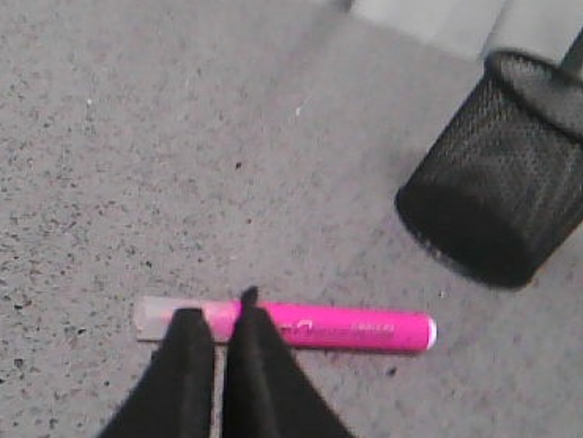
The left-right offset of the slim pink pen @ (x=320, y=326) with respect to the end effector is 0.04 meters right.
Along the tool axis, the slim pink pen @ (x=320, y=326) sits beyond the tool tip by 0.16 meters.
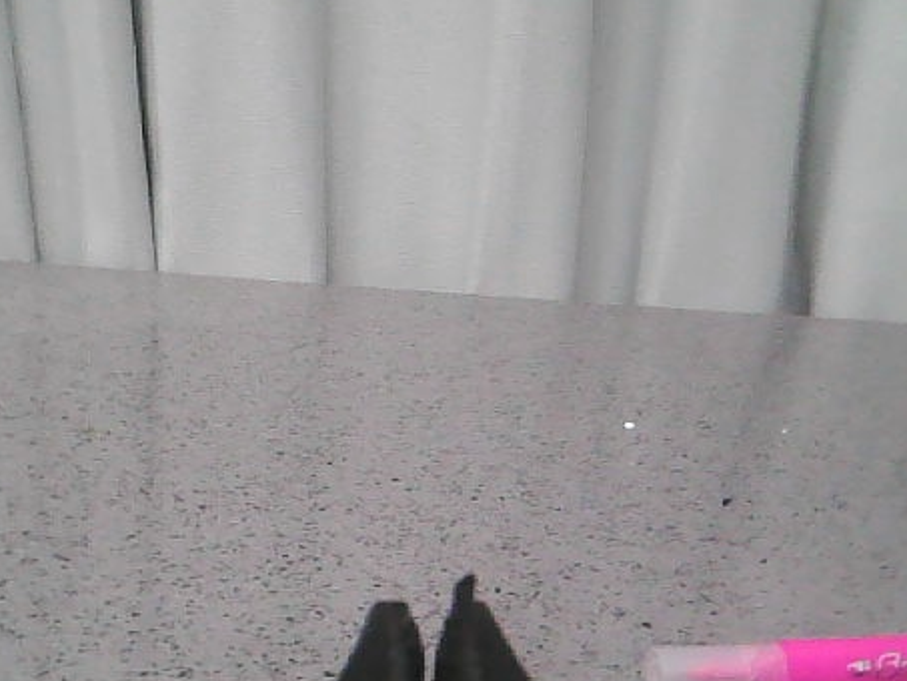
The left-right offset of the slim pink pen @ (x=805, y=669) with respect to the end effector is 0.10 meters right.
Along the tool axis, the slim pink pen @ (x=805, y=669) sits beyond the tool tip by 0.12 meters.
